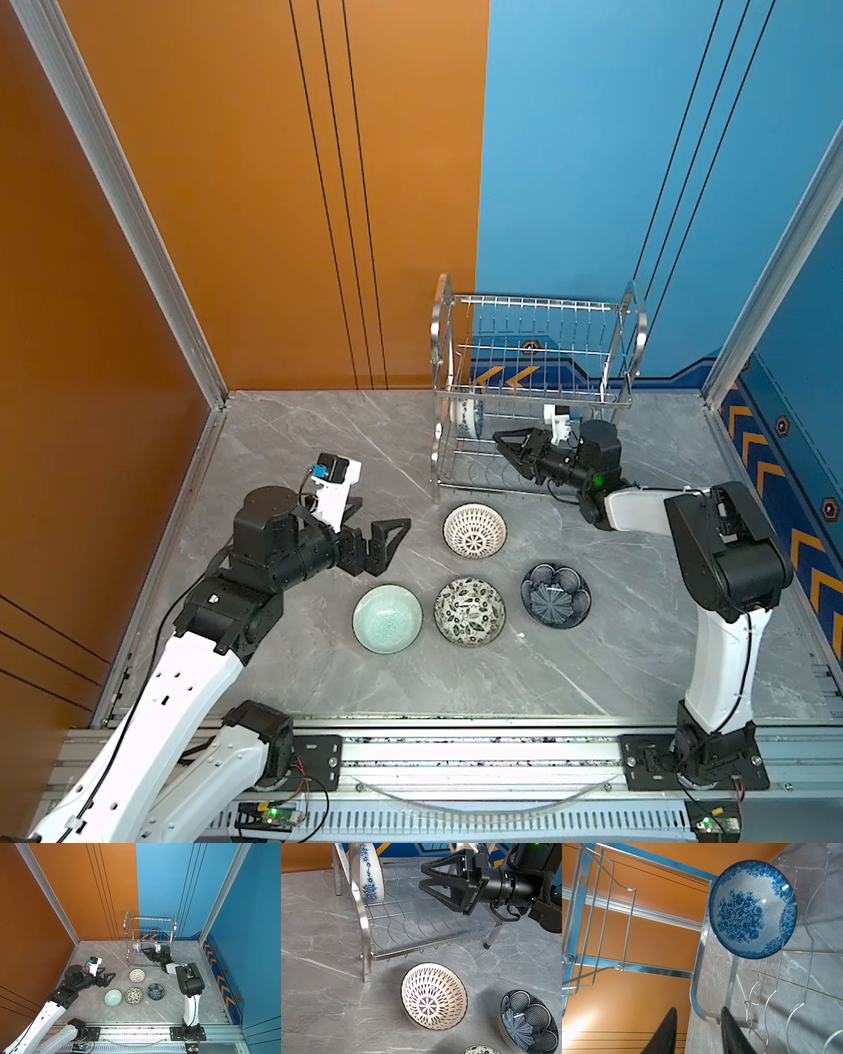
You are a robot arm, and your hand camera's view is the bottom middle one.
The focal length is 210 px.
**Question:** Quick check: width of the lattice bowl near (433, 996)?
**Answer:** Approximately 11.0 cm.

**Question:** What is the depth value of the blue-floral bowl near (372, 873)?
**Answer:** Close to 39.1 cm.

